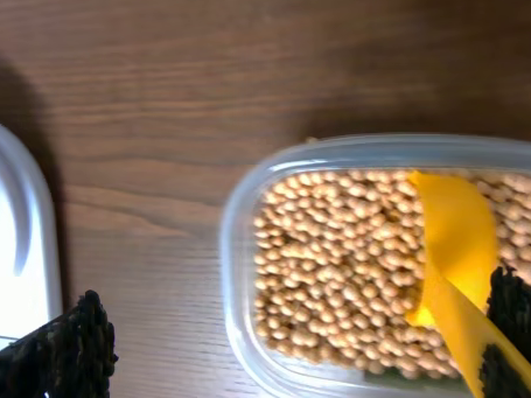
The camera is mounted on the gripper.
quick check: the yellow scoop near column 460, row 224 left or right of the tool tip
Pretty sure it's right.
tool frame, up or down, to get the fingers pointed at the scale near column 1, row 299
It's down.
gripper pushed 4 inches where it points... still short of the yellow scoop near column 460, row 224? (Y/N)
N
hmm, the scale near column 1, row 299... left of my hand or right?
Should be left.
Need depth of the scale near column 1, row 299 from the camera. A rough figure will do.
Roughly 11 inches.
